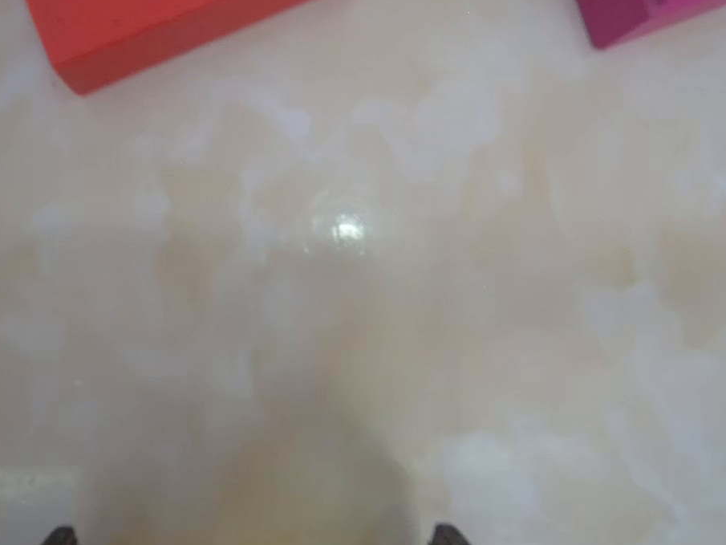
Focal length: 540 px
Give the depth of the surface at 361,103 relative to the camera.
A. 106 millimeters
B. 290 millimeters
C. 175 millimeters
A. 106 millimeters
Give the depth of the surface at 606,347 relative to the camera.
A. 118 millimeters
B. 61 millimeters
A. 118 millimeters
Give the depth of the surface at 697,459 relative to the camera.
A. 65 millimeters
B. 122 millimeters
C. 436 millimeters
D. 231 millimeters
B. 122 millimeters
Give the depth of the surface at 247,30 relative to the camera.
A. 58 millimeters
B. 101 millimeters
B. 101 millimeters
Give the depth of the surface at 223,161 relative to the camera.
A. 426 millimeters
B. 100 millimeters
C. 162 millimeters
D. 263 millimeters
B. 100 millimeters
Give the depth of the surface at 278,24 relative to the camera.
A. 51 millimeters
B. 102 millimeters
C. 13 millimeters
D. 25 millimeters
B. 102 millimeters
